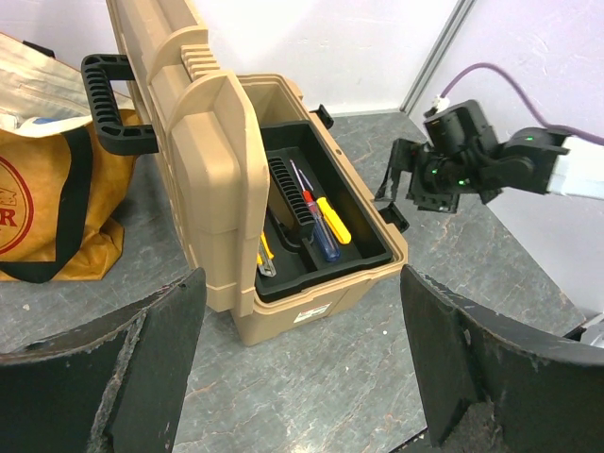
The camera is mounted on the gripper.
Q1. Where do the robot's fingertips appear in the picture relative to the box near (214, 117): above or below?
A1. In the picture, the robot's fingertips are below the box near (214, 117).

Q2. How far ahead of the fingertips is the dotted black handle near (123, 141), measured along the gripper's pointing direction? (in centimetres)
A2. 19.3 cm from the fingertips.

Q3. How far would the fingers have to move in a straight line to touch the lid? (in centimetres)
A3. The gap is 14.3 cm.

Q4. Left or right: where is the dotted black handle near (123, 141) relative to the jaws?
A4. The dotted black handle near (123, 141)? left.

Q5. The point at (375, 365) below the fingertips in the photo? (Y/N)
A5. Y.

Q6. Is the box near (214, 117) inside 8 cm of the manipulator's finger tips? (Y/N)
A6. N.

